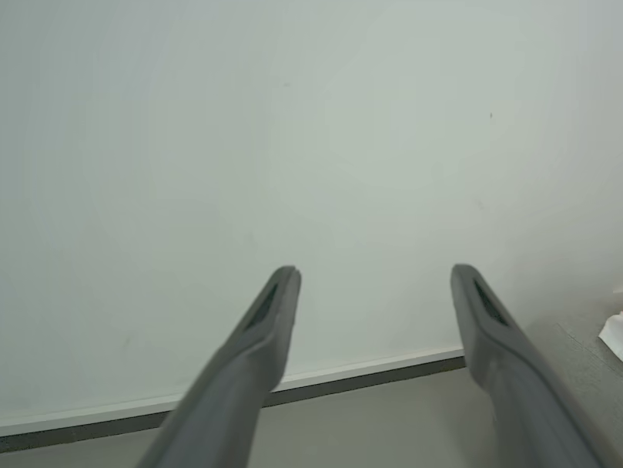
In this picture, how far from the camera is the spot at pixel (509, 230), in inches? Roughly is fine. 29 in
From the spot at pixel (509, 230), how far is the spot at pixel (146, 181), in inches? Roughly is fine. 26 in
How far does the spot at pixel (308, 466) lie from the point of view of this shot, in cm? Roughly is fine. 65 cm
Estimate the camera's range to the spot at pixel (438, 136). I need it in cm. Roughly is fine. 62 cm
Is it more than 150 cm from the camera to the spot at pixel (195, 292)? No
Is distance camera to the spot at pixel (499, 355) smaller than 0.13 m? Yes
